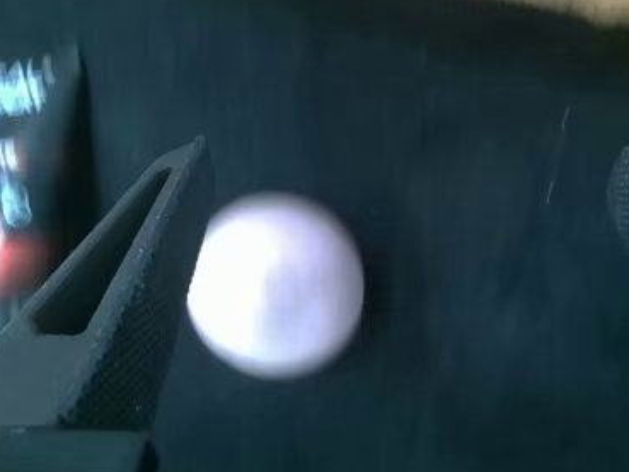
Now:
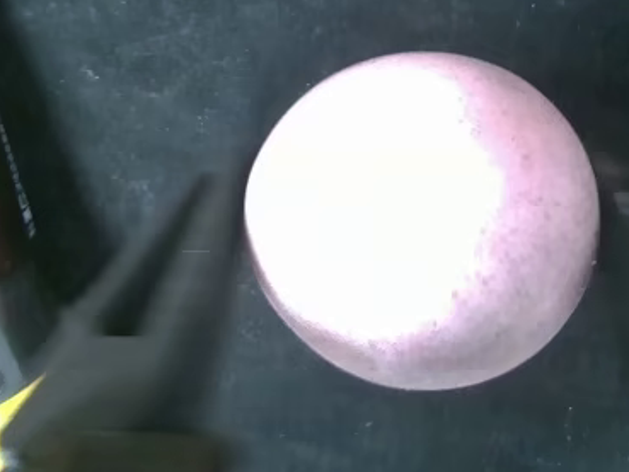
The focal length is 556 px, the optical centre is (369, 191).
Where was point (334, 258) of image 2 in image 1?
[223, 277]
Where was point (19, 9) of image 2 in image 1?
[106, 168]
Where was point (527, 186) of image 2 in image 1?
[309, 255]
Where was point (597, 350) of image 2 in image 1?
[389, 400]
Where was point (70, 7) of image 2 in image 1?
[130, 170]
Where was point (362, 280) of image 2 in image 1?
[233, 286]
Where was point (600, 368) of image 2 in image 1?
[393, 415]
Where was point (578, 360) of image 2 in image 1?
[378, 407]
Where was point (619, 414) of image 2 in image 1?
[409, 456]
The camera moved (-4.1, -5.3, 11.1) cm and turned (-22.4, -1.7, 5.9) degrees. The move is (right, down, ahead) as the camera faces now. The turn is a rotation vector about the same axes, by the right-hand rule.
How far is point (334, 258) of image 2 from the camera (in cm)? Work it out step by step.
Match in image 1: (223, 277)
Lens distortion: small
Corrected for the turn = (223, 277) rotated by (22.4, 1.7, -5.9) degrees = (237, 71)
Shift in y = 71 - 258 = -187 px
Pixels from centre = 71 - 191 = -120 px
Depth = (focal length × move down - pixels from centre × move ahead) / shift = (556 × (-5.3) - (-120) × 11.1) / (-187) = (-2946.8 - (-1332)) / (-187) = -1614.8 / (-187) = 8.6 cm
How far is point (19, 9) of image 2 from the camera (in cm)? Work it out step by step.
Match in image 1: (106, 168)
Lens distortion: small
Corrected for the turn = (106, 168) rotated by (22.4, 1.7, -5.9) degrees = (91, -33)
Shift in x = 91 - 19 = 72 px
Pixels from centre = 91 - 369 = -278 px
Depth = (focal length × move right - pixels from centre × move ahead) / shift = (556 × (-4.1) - (-278) × 11.1) / 72 = (-2279.6 - (-3085.8)) / 72 = 806.2 / 72 = 11.2 cm
